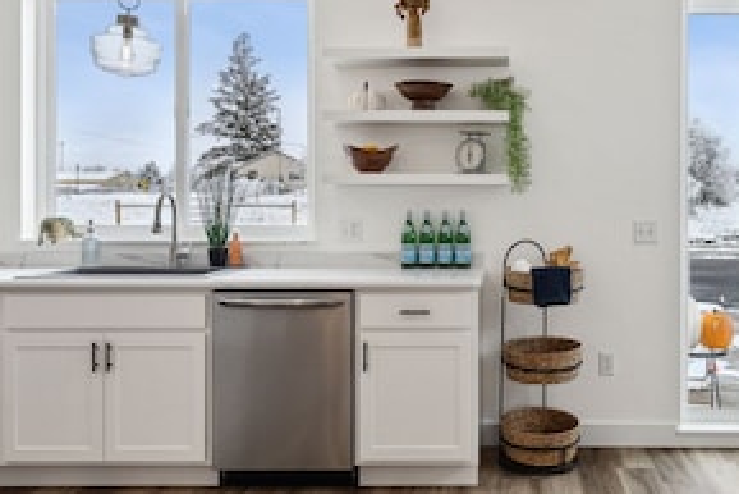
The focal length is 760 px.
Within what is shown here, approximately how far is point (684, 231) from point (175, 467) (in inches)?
105

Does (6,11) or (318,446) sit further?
(6,11)

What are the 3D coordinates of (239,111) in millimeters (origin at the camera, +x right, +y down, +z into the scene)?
(-670, -738, 4254)

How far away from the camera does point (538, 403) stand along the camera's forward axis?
3900 mm

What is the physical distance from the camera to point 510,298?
357cm

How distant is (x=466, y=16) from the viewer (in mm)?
3889

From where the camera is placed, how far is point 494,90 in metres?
3.77

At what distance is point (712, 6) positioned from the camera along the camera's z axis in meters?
3.85

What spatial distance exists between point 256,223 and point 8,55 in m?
1.54

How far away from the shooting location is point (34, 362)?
3754 millimetres

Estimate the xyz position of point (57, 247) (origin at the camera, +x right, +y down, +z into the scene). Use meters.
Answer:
(-1.57, -0.02, 4.34)

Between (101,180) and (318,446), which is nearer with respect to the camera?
(318,446)

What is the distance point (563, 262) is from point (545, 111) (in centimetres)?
81

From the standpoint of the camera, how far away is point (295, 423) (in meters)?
3.57

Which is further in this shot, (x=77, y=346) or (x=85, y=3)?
(x=85, y=3)

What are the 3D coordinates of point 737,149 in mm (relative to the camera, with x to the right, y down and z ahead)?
(1999, -524, 3837)

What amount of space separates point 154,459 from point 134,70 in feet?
5.86

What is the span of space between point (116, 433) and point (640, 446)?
250cm

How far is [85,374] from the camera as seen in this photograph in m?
3.72

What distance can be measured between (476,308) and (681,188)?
4.22ft

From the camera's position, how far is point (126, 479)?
12.5 feet
